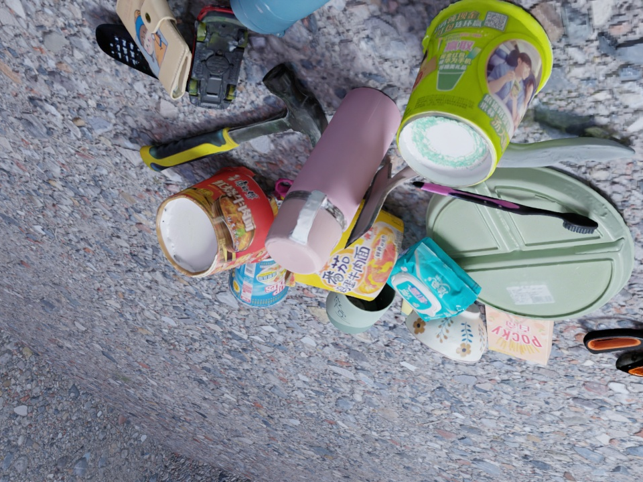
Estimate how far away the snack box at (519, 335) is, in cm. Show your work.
Edge pixels: (486, 328), (551, 344)
Actual size across the line of sight ≈ 9.0 cm
Size in the image = √((551 − 486)² + (344 − 328)²) = 67 px
Focal length ≈ 610 px
Depth = focal length × actual size ÷ size in the image = 610 × 9.0 ÷ 67 = 81.9 cm
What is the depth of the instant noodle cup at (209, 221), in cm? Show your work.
Edge pixels: (155, 218), (274, 218)
Actual size across the line of sight ≈ 15.5 cm
Size in the image = 274 − 155 = 119 px
Depth = focal length × actual size ÷ size in the image = 610 × 15.5 ÷ 119 = 79.5 cm
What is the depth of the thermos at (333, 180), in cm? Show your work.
Edge pixels: (387, 96), (282, 267)
Actual size across the line of sight ≈ 19.0 cm
Size in the image = √((387 − 282)² + (267 − 96)²) = 201 px
Depth = focal length × actual size ÷ size in the image = 610 × 19.0 ÷ 201 = 57.7 cm
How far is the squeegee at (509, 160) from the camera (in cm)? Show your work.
Edge pixels: (348, 237), (632, 149)
Actual size across the line of sight ≈ 27.1 cm
Size in the image = √((632 − 348)² + (237 − 149)²) = 297 px
Depth = focal length × actual size ÷ size in the image = 610 × 27.1 ÷ 297 = 55.7 cm
